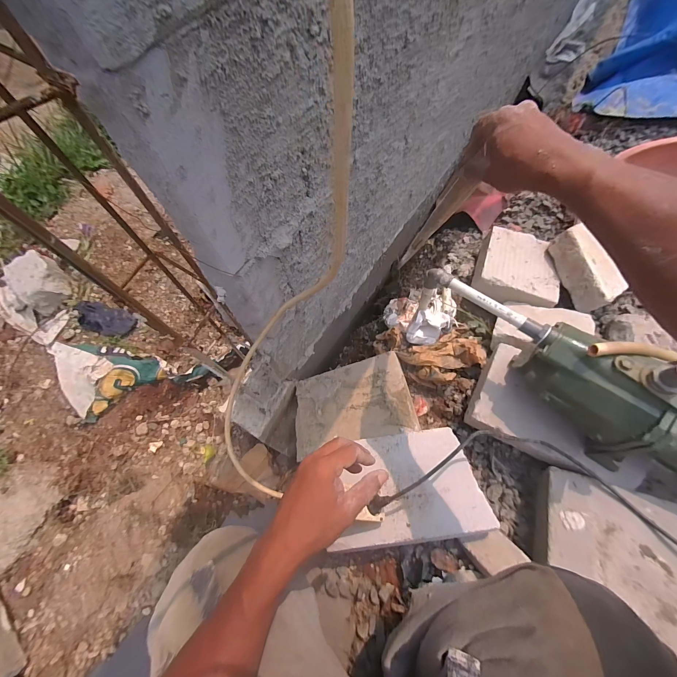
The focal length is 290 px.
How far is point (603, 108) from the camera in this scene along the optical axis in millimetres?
1015

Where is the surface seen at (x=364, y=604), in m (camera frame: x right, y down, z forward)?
(0.049, 0.496, 0.539)

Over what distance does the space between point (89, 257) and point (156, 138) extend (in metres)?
0.896

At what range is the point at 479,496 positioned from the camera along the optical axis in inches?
21.22

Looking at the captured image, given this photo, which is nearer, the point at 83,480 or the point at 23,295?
the point at 83,480

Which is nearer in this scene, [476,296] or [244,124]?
[244,124]

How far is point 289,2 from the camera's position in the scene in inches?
8.98

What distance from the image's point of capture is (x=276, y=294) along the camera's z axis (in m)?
0.455

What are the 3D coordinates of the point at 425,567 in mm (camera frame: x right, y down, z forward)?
(164, 434, 547)

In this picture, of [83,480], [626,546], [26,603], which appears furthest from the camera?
[83,480]

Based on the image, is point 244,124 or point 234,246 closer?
point 244,124

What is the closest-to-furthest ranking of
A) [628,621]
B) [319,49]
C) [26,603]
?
[628,621], [319,49], [26,603]

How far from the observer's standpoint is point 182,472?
0.722 metres

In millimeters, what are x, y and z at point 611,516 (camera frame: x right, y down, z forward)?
(456, 298, 483)

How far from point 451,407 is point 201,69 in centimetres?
74.0

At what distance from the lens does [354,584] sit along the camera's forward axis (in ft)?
1.854

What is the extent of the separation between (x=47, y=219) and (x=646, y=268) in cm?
144.9

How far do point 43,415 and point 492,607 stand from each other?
91.4cm

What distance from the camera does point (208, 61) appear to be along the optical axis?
207 millimetres

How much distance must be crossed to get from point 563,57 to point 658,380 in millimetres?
1685

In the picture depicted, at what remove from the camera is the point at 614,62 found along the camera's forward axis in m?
1.097

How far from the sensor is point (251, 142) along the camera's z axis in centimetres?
27.1

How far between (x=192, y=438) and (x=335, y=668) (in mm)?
598
